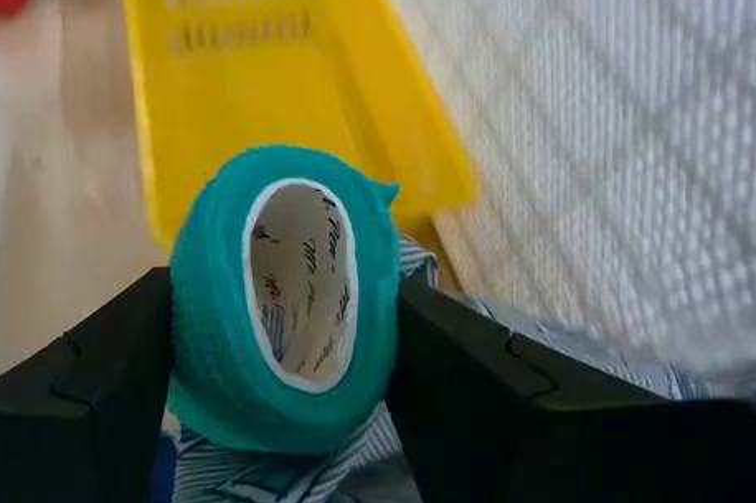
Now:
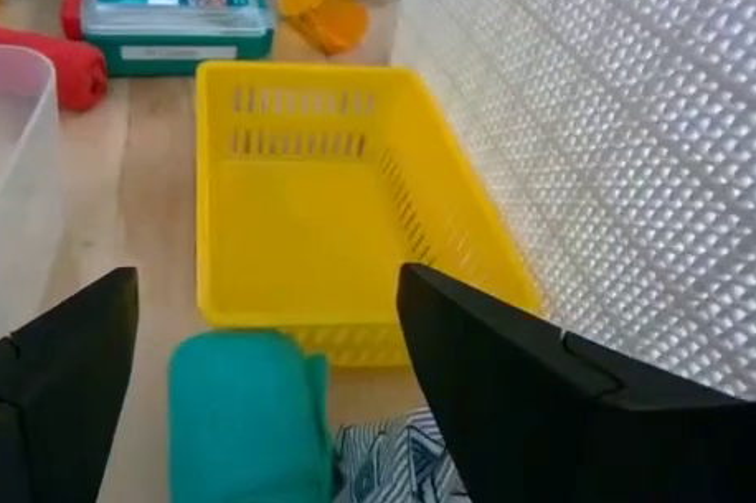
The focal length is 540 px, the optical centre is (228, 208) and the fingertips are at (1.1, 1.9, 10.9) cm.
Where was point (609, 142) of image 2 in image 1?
[531, 25]
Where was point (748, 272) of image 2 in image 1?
[638, 157]
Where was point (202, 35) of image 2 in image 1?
out of view
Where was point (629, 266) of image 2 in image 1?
[543, 145]
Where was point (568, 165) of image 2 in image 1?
[495, 46]
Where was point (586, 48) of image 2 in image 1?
out of view
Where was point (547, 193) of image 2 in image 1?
[476, 75]
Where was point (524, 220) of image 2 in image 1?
[458, 102]
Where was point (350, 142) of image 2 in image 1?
[295, 23]
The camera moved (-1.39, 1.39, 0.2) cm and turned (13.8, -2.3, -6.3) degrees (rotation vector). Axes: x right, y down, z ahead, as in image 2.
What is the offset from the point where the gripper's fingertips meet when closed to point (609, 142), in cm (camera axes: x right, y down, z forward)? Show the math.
In image 1: (531, 25)
Lens distortion: small
Corrected for the turn = (531, 25) rotated by (-13.8, 2.3, 6.3) degrees = (557, 193)
Parallax in x = 557 − 609 = -52 px
Pixels from centre = 557 − 228 = 329 px
Depth = (focal length × move right − pixels from centre × move ahead) ÷ parallax = (540 × (-1.39) − 329 × 0.2) ÷ (-52) = (-750.6 − 65.8) ÷ (-52) = -816.4 ÷ (-52) = 15.7 cm
Right of the camera ≈ 11.3 cm
Down from the camera ≈ -1.9 cm
Offset = (right, down, depth) − fingertips = (11.3, -1.9, 15.7) − (1.1, 1.9, 10.9) = (10.2, -3.8, 4.8) cm
Between the fingers? no
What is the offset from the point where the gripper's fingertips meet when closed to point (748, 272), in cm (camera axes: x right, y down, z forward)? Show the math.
In image 1: (638, 157)
Lens distortion: small
Corrected for the turn = (638, 157) rotated by (-13.8, 2.3, 6.3) degrees = (677, 337)
Parallax in x = 677 − 748 = -71 px
Pixels from centre = 677 − 228 = 449 px
Depth = (focal length × move right − pixels from centre × move ahead) ÷ parallax = (540 × (-1.39) − 449 × 0.2) ÷ (-71) = (-750.6 − 89.8) ÷ (-71) = -840.4 ÷ (-71) = 11.8 cm
Right of the camera = (x − centre x) × depth ÷ focal length = (748 − 228) × 11.8 ÷ 540 = 11.4 cm
Down from the camera = (y − centre y) × depth ÷ focal length = (272 − 208) × 11.8 ÷ 540 = 1.4 cm
Offset = (right, down, depth) − fingertips = (11.4, 1.4, 11.8) − (1.1, 1.9, 10.9) = (10.3, -0.5, 0.9) cm
Between the fingers? no
